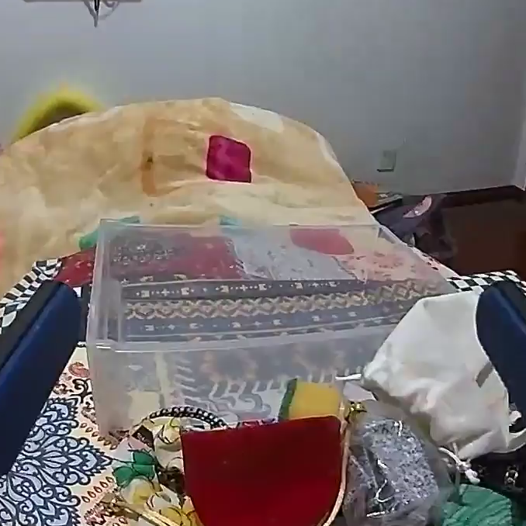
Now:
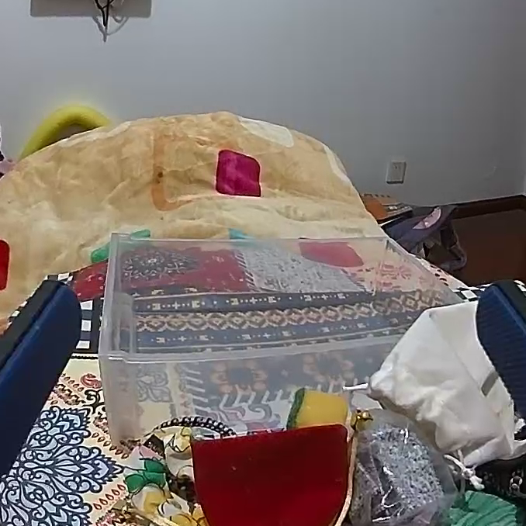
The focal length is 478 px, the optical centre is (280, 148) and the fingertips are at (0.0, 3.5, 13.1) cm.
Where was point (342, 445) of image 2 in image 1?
[335, 438]
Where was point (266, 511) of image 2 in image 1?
[257, 505]
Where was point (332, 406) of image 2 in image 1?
[324, 397]
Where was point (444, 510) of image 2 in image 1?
[439, 504]
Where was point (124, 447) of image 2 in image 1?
[112, 438]
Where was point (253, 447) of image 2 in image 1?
[244, 439]
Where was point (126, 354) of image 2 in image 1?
[114, 343]
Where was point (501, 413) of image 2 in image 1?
[495, 405]
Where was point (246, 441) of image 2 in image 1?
[237, 432]
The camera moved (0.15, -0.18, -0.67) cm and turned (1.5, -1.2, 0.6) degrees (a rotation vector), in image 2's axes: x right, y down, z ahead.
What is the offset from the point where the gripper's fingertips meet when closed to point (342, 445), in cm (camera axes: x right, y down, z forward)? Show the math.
In image 1: (335, 438)
Lens distortion: too large to triangulate
Estimated depth ≈ 20.3 cm
Right of the camera ≈ 3.1 cm
Down from the camera ≈ 14.8 cm
From the fingertips = (right, down, depth) − fingertips = (3.1, 14.8, 20.3) − (0.0, 3.5, 13.1) = (3.1, 11.3, 7.2) cm
Between the fingers? no
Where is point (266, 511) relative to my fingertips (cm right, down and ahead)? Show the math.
In image 1: (257, 505)
Lens distortion: too large to triangulate
Estimated depth ≈ 17.8 cm
Right of the camera ≈ -0.7 cm
Down from the camera ≈ 17.2 cm
From the fingertips = (right, down, depth) − fingertips = (-0.7, 17.2, 17.8) − (0.0, 3.5, 13.1) = (-0.7, 13.7, 4.7) cm
Between the fingers? no
